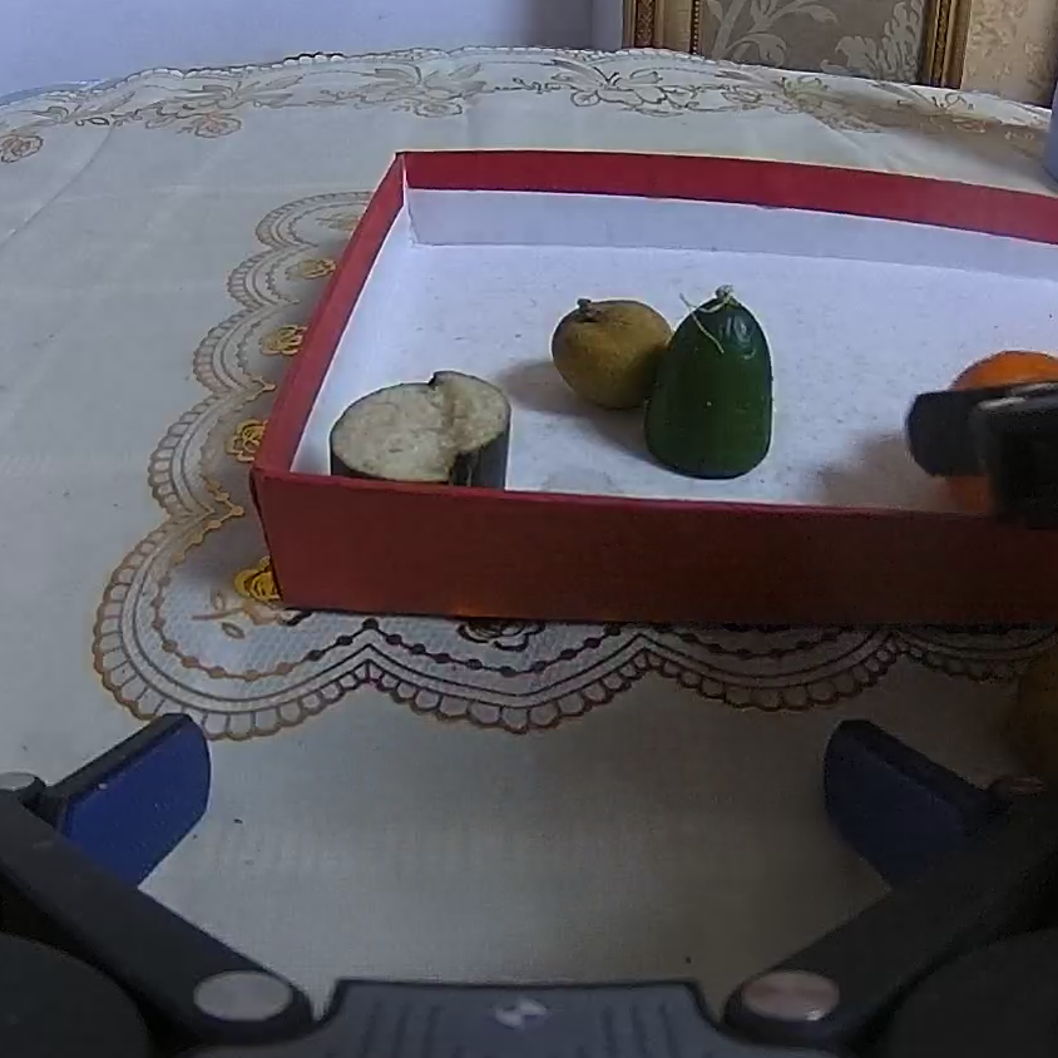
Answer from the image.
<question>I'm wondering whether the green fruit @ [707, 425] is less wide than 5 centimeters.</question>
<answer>yep</answer>
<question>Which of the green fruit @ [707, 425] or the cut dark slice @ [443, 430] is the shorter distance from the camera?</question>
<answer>the cut dark slice</answer>
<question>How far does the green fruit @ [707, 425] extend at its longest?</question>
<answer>approximately 3.9 centimeters</answer>
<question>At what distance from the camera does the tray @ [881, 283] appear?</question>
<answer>approximately 29.6 centimeters</answer>
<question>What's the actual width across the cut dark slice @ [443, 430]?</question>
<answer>approximately 3.3 centimeters</answer>
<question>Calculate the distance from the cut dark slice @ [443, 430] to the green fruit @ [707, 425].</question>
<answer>approximately 6.6 centimeters</answer>
